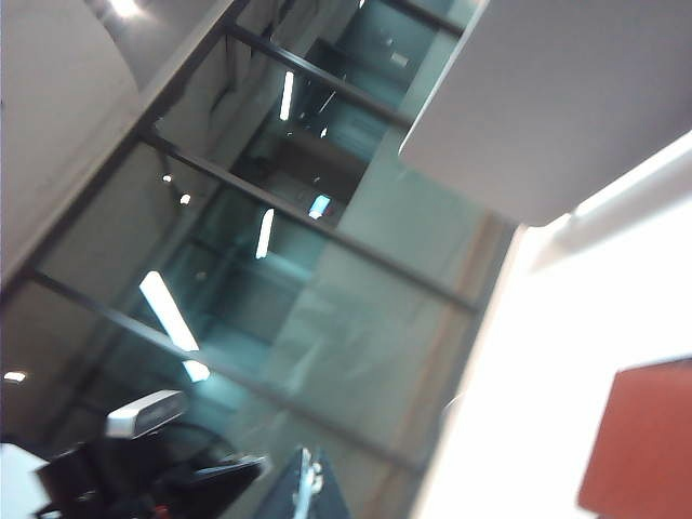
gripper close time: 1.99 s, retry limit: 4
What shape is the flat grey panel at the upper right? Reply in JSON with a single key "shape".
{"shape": "rectangular with rounded corners"}
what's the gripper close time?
The gripper close time is 1.99 s.
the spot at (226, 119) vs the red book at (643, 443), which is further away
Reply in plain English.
Measured from the camera, the farther of the spot at (226, 119) and the red book at (643, 443) is the spot at (226, 119).
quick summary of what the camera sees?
A tilted, slightly blurry indoor view with a framed glass wall and lights, a white tabletop holding a reddish object and a flat grey panel, and some dark equipment at the bottom left.
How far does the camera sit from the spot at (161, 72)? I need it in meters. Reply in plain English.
Along the camera's viewing axis, the spot at (161, 72) is 3.03 metres out.
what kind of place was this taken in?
Indoors, beside a glass-panelled wall
